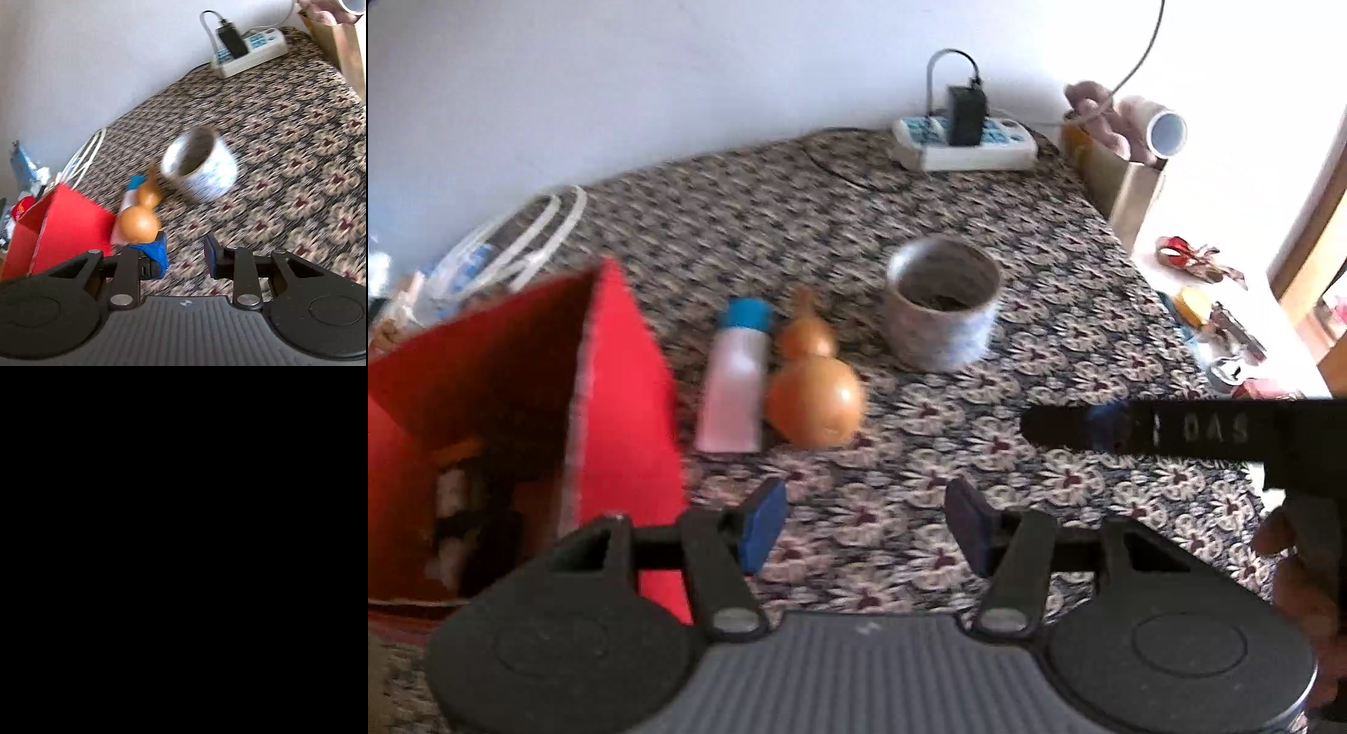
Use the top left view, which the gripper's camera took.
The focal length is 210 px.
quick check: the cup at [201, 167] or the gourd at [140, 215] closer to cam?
the cup

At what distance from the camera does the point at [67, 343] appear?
approximately 34 mm

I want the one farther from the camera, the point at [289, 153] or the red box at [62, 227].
the red box at [62, 227]

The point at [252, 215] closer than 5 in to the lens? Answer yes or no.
no

